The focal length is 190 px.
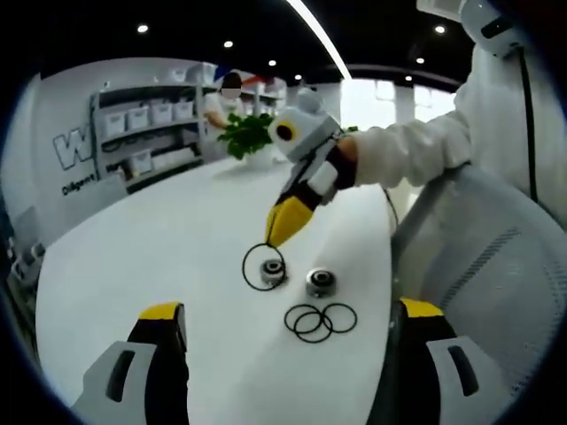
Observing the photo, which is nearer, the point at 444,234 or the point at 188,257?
the point at 444,234

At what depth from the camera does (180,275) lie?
0.872 ft

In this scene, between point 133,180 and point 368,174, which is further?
point 133,180

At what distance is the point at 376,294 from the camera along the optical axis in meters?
0.222

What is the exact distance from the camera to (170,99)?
6.317 feet

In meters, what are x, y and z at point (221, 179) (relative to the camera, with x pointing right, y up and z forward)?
(-0.300, 0.175, 0.812)

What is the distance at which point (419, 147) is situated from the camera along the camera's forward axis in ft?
0.684

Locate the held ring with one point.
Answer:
(263, 266)

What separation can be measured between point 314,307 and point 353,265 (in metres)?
0.103

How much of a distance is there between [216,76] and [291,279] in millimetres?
3864

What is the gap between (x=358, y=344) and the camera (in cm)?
16.0

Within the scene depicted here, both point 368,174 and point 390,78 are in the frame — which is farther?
point 390,78

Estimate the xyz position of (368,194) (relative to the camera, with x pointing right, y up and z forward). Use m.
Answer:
(0.253, 0.074, 0.556)

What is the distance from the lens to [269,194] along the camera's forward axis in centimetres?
58.8

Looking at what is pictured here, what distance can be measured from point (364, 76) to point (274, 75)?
2465 mm

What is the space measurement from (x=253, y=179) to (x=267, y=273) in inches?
22.54

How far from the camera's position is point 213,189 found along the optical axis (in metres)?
0.681

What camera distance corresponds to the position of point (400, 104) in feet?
12.245
